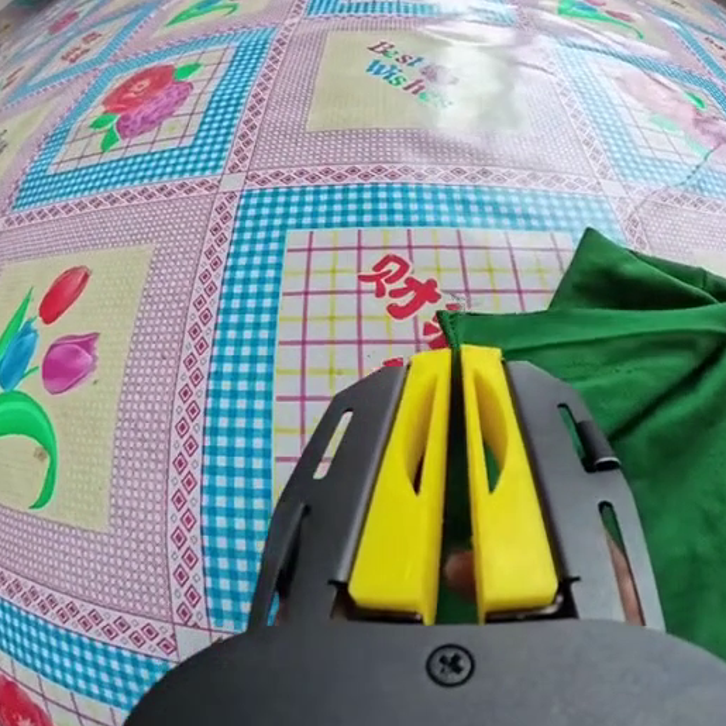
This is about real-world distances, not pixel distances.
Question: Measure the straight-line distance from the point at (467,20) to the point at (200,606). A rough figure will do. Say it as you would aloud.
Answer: Fifty-seven centimetres

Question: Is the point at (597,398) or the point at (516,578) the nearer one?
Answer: The point at (516,578)

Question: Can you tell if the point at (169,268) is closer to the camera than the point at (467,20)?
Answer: Yes

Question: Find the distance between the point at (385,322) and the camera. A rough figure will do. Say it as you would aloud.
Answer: Twenty-one centimetres

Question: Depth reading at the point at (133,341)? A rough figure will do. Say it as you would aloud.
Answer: Twenty-three centimetres

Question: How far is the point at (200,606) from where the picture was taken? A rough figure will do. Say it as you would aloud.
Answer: Seventeen centimetres

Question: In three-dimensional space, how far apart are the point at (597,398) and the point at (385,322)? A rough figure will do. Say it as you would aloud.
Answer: Twelve centimetres

